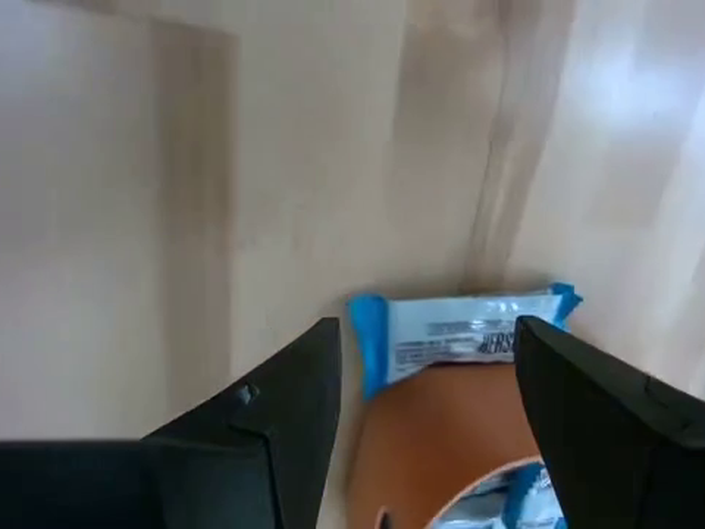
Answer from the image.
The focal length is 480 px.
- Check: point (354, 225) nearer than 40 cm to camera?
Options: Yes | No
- Yes
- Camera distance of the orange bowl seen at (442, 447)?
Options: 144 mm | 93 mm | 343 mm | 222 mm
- 144 mm
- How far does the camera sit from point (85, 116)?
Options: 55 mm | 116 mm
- 116 mm
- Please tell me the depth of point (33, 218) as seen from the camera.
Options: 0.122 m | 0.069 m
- 0.122 m
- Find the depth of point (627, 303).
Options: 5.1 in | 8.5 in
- 8.5 in
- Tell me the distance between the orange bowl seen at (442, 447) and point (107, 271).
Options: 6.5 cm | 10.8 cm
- 10.8 cm
